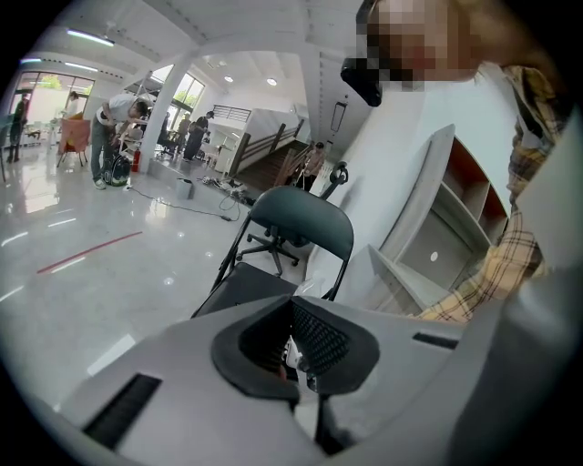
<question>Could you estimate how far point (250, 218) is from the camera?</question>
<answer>Point (250, 218) sits about 1.7 ft away.</answer>
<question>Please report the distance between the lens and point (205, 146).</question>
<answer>About 11.2 ft from the camera.</answer>
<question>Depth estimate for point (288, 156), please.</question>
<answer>About 10.5 ft from the camera.</answer>
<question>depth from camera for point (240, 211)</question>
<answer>Maybe 5.7 ft.</answer>
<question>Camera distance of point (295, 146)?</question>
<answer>That's 16.5 ft.</answer>
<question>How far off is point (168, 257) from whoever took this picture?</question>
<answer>Approximately 2.7 ft.</answer>
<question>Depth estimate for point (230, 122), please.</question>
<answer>It's roughly 10.7 ft from the lens.</answer>
